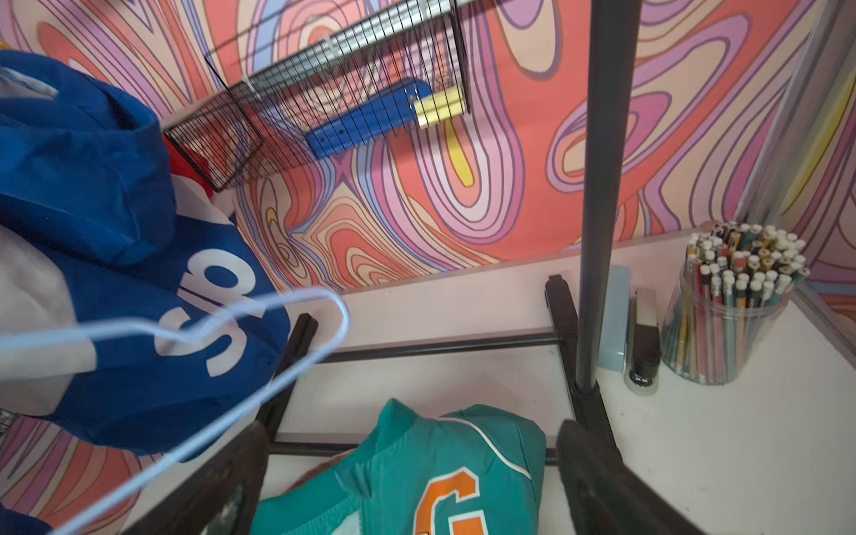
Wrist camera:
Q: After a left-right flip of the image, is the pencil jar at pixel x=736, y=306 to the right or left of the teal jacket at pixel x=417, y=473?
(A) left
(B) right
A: (A)
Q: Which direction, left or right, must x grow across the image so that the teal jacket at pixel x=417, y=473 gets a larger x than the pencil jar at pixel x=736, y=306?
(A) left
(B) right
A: (A)
